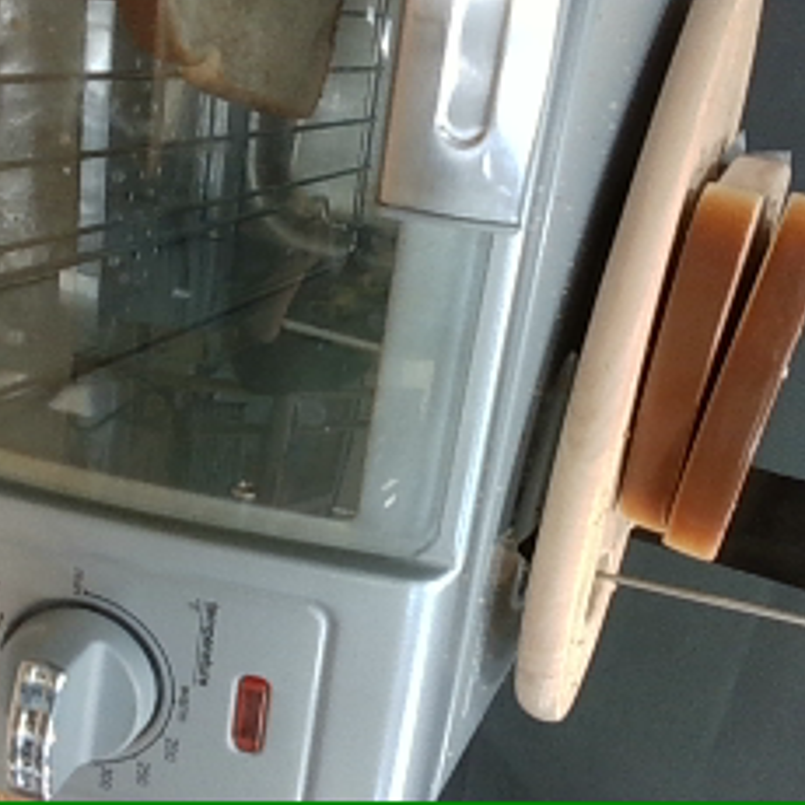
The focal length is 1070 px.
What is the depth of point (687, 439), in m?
0.241
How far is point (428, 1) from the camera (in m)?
0.186
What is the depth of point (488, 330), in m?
0.205
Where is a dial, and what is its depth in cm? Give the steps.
Position in the image: (78, 673)
Edge pixels: (71, 608), (86, 761)
Size in the image = √((86 - 71)² + (761 - 608)²) = 154 px
Real size ≈ 3.3 cm
Distance from the camera = focal length · real size / size in the image = 1070 · 3.3 / 154 = 22.9 cm
